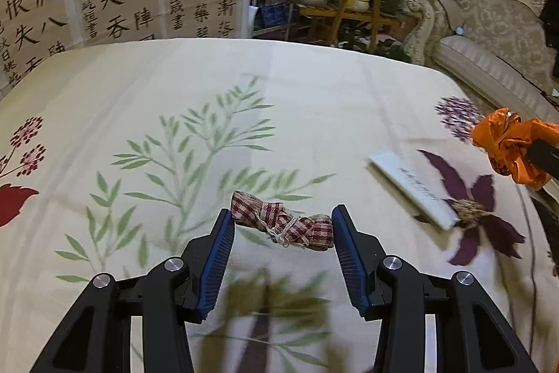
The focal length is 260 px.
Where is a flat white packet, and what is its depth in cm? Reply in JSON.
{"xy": [411, 190], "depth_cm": 17.1}
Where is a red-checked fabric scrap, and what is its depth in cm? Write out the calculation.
Pixel: (283, 226)
Edges: (276, 243), (286, 208)
Size in the image = sqrt((286 - 276)^2 + (243 - 208)^2) = 36 px
Real size: about 1.7 cm
Distance = focal length * real size / size in the image = 260 * 1.7 / 36 = 12.3 cm
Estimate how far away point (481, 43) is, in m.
1.35
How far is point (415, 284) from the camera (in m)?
0.06
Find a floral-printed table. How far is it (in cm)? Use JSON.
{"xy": [121, 89], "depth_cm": 24.5}
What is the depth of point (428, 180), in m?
0.20
